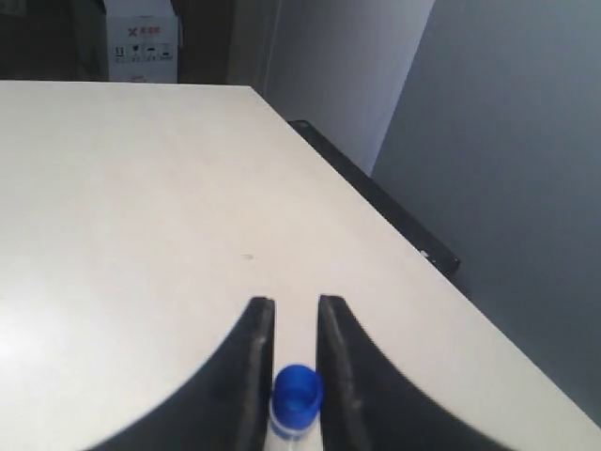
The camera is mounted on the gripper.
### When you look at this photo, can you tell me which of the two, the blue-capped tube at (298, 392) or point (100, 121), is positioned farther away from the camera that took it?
point (100, 121)

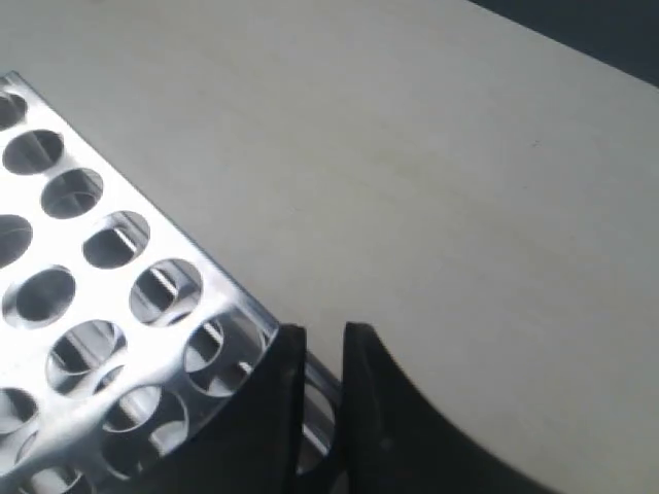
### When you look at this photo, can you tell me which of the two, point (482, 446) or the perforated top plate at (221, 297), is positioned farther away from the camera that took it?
point (482, 446)

